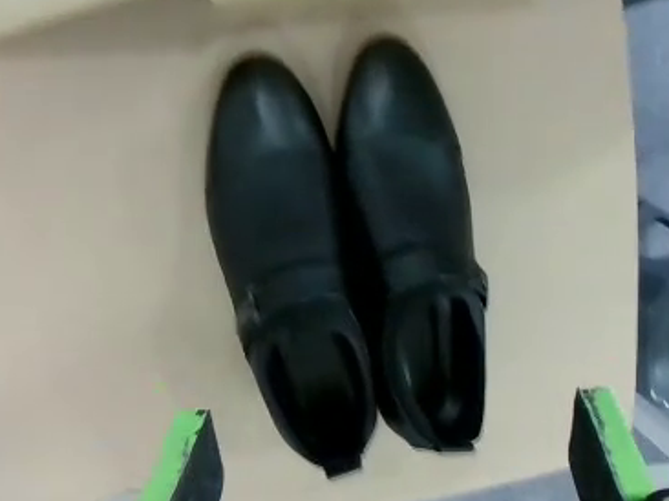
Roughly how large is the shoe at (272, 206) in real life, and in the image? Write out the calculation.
Actual size ≈ 25.4 cm
Opposite edges: (247, 60), (319, 466)
Apparent size = √((319 − 247)² + (466 − 60)²) = 412 px
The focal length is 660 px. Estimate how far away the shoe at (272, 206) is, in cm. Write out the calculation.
Distance = focal length × actual size ÷ apparent size = 660 × 25.4 ÷ 412 = 40.7 cm
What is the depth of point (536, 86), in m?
0.459
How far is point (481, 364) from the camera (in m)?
0.400
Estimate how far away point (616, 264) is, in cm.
48.9
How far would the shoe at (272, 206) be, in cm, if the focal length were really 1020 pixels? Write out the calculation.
Distance = focal length × actual size ÷ apparent size = 1020 × 25.4 ÷ 412 = 62.9 cm
